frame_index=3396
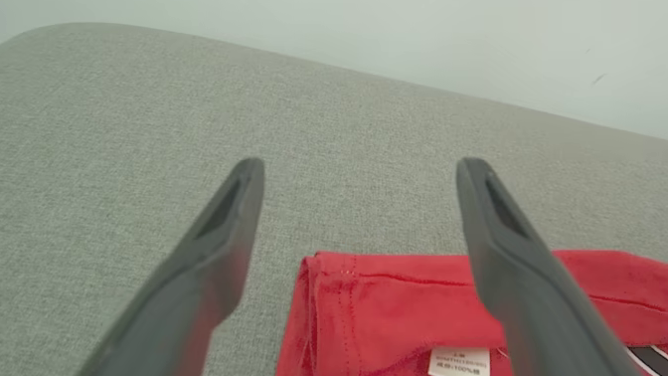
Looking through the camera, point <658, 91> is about 62 cm away.
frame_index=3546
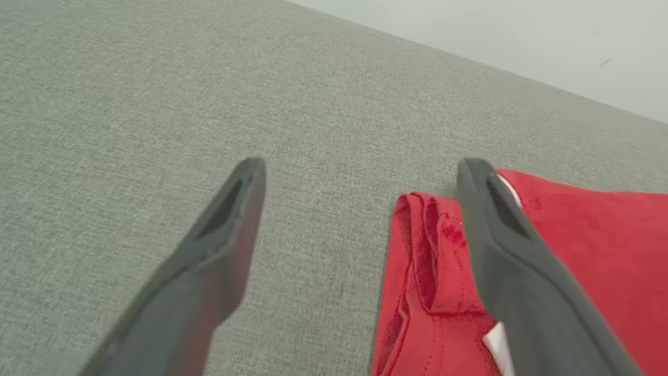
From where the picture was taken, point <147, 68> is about 29 cm away.
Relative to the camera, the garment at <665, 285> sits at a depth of 22 cm.
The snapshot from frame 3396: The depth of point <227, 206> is 9 cm.
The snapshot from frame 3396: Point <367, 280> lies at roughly 21 cm from the camera.
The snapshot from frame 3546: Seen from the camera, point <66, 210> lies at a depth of 21 cm.
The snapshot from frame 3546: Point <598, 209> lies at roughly 25 cm from the camera.
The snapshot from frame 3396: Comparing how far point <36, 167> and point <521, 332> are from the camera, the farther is point <36, 167>.
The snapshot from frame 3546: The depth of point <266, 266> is 22 cm.
